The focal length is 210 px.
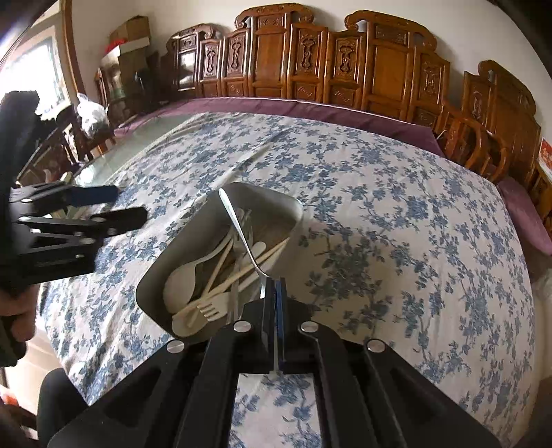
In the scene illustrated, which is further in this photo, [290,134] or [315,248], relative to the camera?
[290,134]

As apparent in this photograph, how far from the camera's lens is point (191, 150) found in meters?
0.48

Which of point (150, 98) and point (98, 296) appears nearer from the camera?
point (98, 296)

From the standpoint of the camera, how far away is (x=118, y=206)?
0.37 m

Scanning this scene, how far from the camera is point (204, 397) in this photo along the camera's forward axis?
44mm

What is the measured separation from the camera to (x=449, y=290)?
0.719 ft

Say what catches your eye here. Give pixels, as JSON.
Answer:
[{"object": "metal spoon", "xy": [241, 234]}]

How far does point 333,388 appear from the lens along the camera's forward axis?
0.05m

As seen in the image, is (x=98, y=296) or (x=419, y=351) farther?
(x=98, y=296)

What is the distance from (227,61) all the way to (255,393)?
1636 mm

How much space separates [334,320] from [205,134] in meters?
0.56

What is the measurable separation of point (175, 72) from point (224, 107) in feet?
2.72

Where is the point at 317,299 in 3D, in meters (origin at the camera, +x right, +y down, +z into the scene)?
(0.050, 0.077, 0.235)

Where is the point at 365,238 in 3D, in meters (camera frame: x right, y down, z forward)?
(0.130, 0.009, 0.285)

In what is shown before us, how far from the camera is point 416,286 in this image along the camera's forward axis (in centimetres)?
23.2

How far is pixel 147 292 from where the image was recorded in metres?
0.20

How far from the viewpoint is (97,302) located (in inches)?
9.06

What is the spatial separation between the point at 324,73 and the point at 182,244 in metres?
1.20
